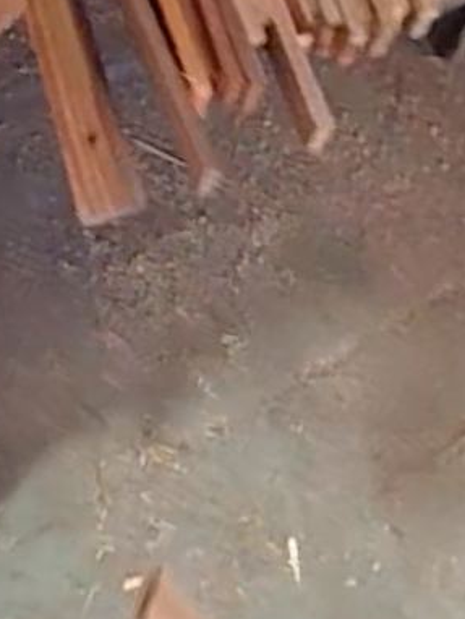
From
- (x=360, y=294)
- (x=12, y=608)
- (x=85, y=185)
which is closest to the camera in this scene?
(x=85, y=185)

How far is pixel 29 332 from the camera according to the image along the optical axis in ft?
4.576

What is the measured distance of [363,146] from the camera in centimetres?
150.6

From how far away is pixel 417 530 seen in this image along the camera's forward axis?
1.410 m

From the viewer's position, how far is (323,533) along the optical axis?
1.395 m

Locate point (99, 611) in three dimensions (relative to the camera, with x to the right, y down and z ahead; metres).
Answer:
(-0.172, 0.385, 1.316)

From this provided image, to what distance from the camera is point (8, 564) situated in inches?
51.34

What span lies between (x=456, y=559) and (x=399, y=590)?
8.8 cm

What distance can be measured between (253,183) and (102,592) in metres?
0.608

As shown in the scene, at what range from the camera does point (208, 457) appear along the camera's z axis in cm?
138.7

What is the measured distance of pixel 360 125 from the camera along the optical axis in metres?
1.510

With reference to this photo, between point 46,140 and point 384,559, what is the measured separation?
2.503 feet

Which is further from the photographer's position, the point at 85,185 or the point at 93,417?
the point at 93,417

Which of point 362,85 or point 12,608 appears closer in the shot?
point 12,608

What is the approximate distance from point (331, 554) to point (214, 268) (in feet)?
1.393

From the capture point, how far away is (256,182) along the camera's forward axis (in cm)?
147.7

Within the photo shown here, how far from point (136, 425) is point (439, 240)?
531 millimetres

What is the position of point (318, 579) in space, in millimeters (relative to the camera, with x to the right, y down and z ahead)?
(114, 359, 1386)

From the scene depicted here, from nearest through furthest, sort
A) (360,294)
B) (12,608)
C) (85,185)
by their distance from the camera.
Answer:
1. (85,185)
2. (12,608)
3. (360,294)

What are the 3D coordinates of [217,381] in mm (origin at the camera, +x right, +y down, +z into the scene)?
(-21, 100, 1411)

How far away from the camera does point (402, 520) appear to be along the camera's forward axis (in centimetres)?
141.1

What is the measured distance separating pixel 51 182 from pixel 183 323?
0.944ft
